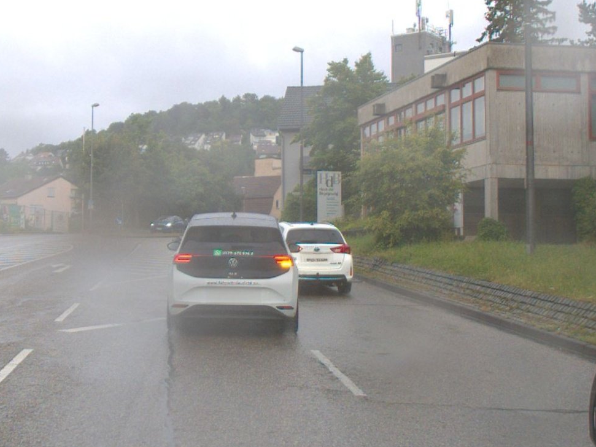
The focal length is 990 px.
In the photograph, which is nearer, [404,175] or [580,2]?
[404,175]

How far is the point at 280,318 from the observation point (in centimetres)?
1245

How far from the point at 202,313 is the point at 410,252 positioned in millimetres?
13148

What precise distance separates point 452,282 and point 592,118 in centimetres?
2170

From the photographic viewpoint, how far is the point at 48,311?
50.8 feet

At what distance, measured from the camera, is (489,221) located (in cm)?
3805

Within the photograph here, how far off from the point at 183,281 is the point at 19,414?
5.03 m

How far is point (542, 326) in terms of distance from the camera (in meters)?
13.8

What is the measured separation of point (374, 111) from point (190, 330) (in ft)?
124

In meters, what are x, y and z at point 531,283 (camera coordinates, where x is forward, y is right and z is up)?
(16.51, 3.80, -0.93)

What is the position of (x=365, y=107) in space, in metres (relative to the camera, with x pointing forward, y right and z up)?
(52.31, 3.53, 5.77)

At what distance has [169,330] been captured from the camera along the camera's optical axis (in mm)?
12417

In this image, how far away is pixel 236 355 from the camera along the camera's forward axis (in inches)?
485

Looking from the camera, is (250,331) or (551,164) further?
(551,164)

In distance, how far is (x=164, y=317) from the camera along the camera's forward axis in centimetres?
1475

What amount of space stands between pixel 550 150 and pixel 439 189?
1250 centimetres

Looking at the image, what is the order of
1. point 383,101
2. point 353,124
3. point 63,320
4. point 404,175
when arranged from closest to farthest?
1. point 63,320
2. point 404,175
3. point 383,101
4. point 353,124

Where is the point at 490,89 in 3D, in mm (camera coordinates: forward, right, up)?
(38430, 7285, 4853)

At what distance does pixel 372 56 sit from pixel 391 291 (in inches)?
1559

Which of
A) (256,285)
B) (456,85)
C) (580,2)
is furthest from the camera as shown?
(580,2)

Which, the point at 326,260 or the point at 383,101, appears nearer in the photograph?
the point at 326,260

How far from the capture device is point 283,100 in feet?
246

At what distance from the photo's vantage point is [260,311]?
12.4 m
